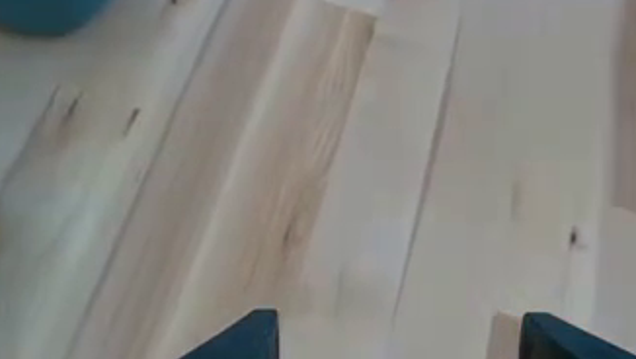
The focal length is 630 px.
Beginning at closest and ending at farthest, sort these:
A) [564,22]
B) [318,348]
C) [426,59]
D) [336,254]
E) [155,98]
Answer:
1. [318,348]
2. [336,254]
3. [155,98]
4. [426,59]
5. [564,22]

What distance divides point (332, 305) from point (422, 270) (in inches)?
1.76

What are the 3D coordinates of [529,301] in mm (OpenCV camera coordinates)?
(96, 55, 279)

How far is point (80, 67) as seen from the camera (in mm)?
308

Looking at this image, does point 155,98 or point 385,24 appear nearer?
point 155,98

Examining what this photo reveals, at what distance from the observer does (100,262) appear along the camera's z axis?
26.2 cm

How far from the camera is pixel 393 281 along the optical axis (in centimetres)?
27.5

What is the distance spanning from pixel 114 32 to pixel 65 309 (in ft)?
0.463

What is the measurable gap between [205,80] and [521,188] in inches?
6.42

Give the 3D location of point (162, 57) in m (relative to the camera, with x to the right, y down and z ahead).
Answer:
(-0.075, -0.058, 0.317)

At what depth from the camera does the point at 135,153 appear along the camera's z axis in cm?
28.9

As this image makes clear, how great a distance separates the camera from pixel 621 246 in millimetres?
300

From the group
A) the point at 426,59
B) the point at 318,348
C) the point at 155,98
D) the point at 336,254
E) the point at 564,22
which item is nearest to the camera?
the point at 318,348

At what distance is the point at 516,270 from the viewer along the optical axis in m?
0.286

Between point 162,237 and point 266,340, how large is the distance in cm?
18.8

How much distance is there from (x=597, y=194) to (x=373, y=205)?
11.8 centimetres

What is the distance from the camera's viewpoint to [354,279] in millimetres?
273

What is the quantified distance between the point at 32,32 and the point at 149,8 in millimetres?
57

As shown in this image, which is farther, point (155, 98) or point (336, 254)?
point (155, 98)

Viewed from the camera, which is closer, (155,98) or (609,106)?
(155,98)

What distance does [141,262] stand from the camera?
0.868 ft

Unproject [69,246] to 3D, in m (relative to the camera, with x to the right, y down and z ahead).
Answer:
(-0.102, 0.028, 0.263)

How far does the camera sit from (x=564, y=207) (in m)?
0.307
